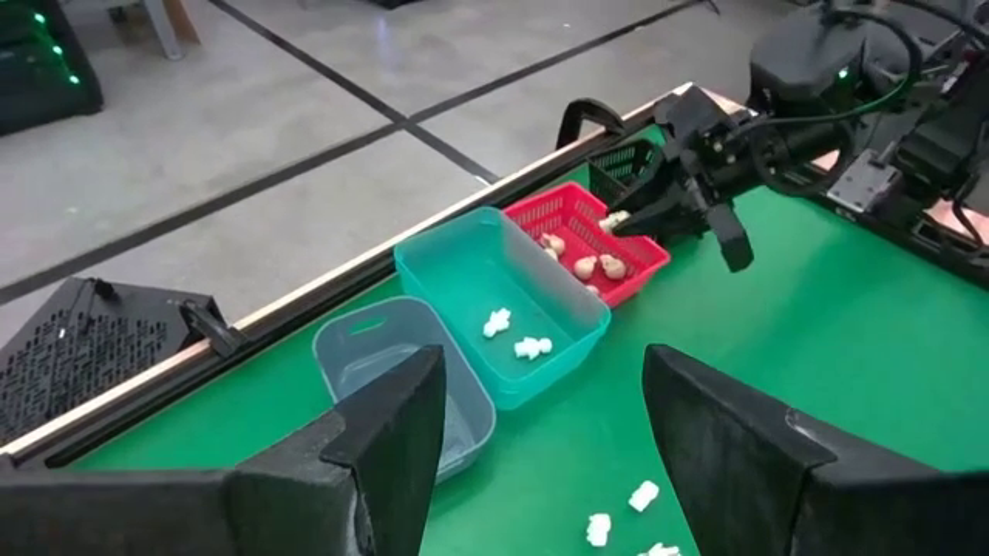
Operator: From the wrist camera view, how far is the teal bin at 475,269 from the fingertips? [inches]
Robot: around 17.5 inches
Operator: What's the horizontal offset of the grey bin at 365,340 from the tool tip in this view? [inches]
Robot: 5.1 inches left
Operator: Give the depth of the grey bin at 365,340 relative to the camera. [inches]
Robot: around 17.5 inches
